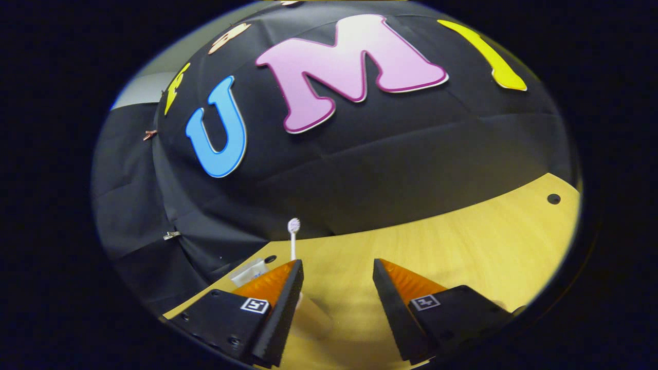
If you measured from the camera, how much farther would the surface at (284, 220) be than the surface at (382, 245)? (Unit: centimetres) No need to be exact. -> 17 cm
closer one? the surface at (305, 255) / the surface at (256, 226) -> the surface at (305, 255)
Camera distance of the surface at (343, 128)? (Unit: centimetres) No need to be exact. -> 31 cm
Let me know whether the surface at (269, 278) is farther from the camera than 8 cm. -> yes
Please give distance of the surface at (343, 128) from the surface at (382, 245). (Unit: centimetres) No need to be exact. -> 30 cm
